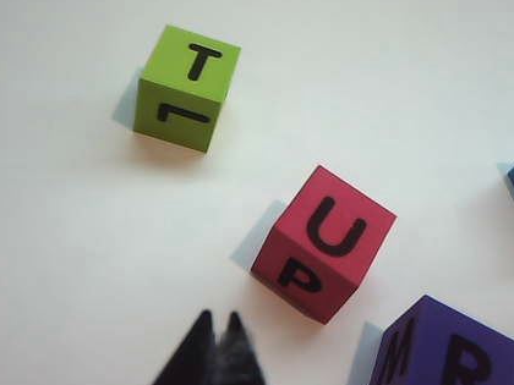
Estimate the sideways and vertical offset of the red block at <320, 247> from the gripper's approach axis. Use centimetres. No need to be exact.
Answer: Right 3 cm, then down 11 cm
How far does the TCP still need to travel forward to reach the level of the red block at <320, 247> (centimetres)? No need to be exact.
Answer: 14 cm
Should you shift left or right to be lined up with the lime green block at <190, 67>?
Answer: Left
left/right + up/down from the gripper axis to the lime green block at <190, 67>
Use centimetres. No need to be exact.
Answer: Left 4 cm, then down 6 cm
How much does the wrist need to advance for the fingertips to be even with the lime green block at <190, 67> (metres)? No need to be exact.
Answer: 0.24 m
